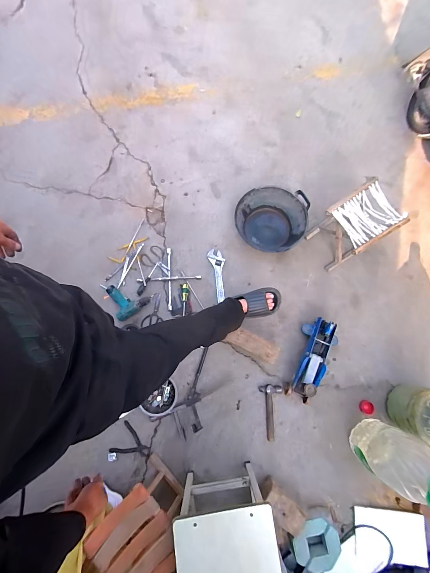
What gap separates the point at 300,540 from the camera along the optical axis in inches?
43.65

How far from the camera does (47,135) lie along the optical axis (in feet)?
5.124

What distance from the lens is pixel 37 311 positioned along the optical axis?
0.310 meters

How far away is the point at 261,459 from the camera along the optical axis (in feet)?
3.986

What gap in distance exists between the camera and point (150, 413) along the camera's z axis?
1216 millimetres

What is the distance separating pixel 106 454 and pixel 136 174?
4.808 ft

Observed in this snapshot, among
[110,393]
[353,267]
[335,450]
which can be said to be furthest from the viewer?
[353,267]

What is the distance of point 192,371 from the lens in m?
1.279

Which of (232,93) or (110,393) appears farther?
(232,93)

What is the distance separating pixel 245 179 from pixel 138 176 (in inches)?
24.77

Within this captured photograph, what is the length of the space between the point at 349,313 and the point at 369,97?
1.369m

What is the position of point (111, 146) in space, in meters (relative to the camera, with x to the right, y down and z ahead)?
(-0.621, -0.841, 1.570)

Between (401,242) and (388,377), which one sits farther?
(401,242)

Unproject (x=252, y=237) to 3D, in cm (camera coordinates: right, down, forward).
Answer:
(21.0, -27.1, 145.9)

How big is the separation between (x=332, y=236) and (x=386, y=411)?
902 millimetres

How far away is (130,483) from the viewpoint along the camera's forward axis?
1176 mm

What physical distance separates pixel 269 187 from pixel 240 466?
4.528ft

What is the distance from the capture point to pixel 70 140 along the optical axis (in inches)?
62.03

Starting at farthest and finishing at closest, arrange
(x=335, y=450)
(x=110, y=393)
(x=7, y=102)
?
(x=7, y=102) > (x=335, y=450) > (x=110, y=393)

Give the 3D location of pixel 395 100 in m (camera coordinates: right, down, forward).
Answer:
(1.089, -1.125, 1.576)

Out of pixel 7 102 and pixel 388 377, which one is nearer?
pixel 388 377

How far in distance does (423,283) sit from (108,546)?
1796mm

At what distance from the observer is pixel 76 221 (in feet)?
4.902
